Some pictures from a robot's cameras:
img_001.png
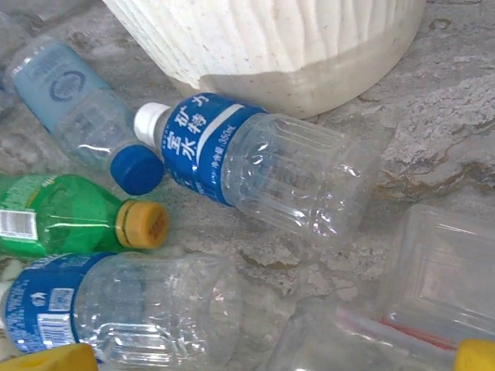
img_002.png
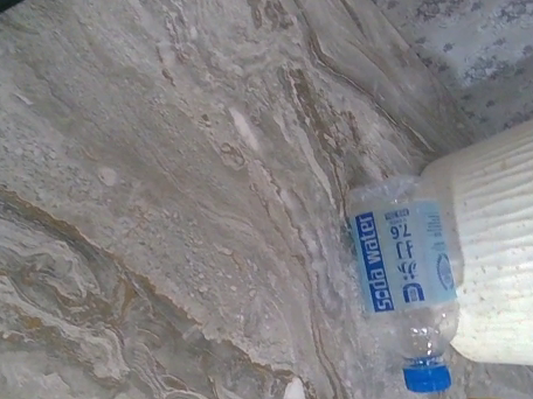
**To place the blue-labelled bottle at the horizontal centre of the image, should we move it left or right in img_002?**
left

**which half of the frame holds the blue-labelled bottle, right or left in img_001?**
left

